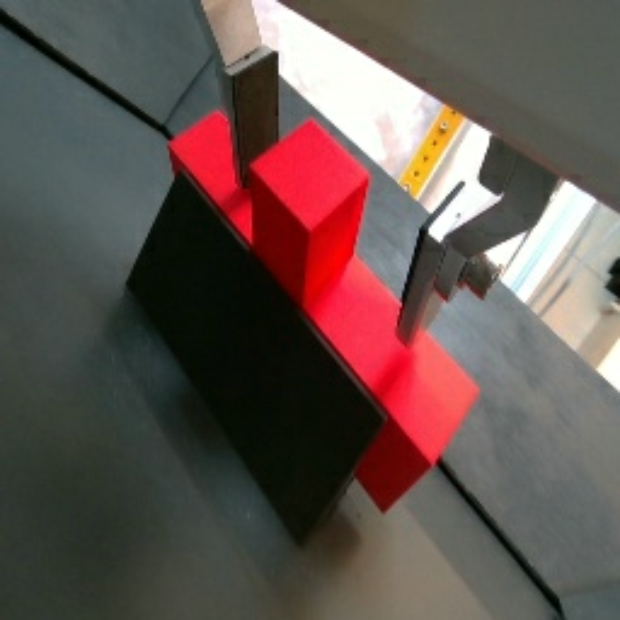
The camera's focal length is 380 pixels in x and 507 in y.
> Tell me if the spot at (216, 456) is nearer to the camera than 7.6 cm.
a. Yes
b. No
b.
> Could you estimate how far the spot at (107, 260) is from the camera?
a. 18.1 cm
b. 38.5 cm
a.
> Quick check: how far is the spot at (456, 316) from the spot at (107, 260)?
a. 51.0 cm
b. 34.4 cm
b.
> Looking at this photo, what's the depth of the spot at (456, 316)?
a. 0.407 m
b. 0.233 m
a.
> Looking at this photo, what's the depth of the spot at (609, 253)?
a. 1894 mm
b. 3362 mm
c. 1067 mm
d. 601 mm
b.
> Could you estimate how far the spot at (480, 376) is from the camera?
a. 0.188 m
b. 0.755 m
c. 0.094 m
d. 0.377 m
d.
